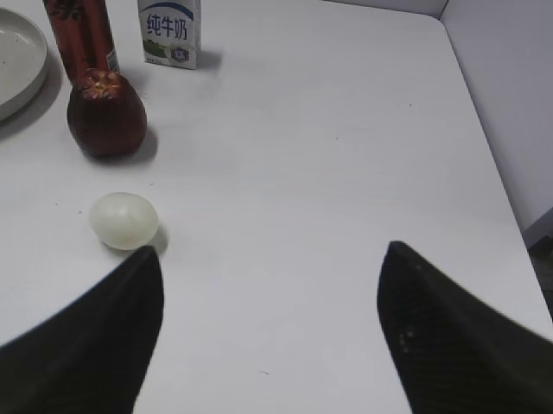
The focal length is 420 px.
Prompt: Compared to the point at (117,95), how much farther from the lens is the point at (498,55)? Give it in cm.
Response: 15.7

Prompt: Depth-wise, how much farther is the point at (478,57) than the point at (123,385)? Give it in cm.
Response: 48.6

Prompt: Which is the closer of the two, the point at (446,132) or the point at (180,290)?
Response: point at (180,290)

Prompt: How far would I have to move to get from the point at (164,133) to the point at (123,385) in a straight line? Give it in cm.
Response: 41.1

